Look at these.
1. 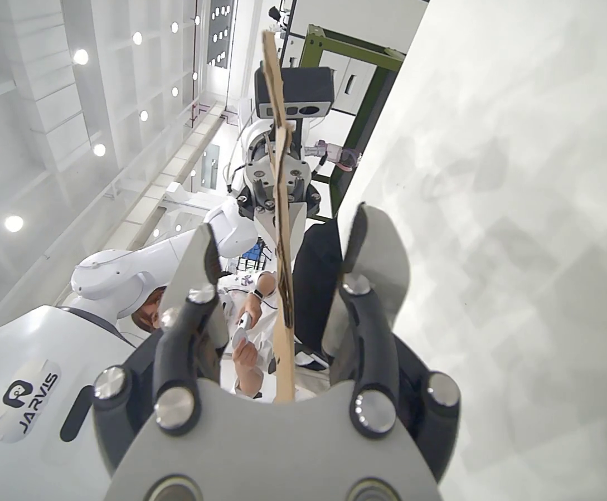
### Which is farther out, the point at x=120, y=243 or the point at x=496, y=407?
The point at x=120, y=243, by depth.

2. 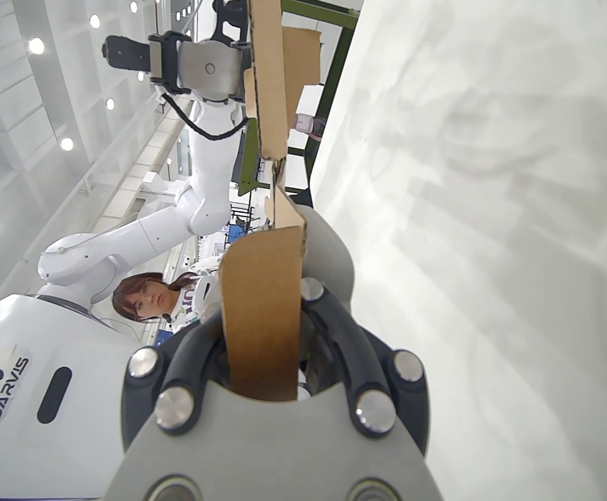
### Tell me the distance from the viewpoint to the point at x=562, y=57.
Approximately 13.2 cm.

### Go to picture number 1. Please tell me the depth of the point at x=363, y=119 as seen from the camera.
Approximately 107.4 cm.

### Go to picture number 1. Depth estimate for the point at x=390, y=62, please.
Approximately 66.0 cm.

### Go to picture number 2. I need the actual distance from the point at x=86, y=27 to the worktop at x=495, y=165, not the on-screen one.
Roughly 602.6 cm in a straight line.

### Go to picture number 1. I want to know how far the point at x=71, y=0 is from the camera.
Its depth is about 292.7 cm.

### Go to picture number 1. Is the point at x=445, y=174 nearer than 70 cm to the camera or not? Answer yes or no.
yes

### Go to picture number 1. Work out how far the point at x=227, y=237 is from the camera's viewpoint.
It's roughly 54.9 cm from the lens.

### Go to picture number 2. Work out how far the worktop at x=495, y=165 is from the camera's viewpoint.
Looks like 18.0 cm.

